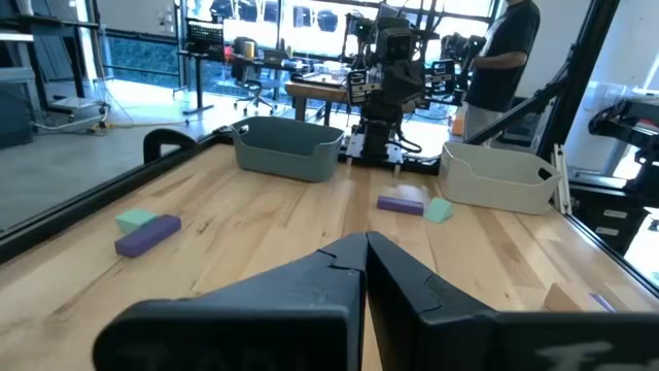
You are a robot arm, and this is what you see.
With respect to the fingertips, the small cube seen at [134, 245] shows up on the left side of the frame.
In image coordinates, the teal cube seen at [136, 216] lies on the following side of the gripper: left.
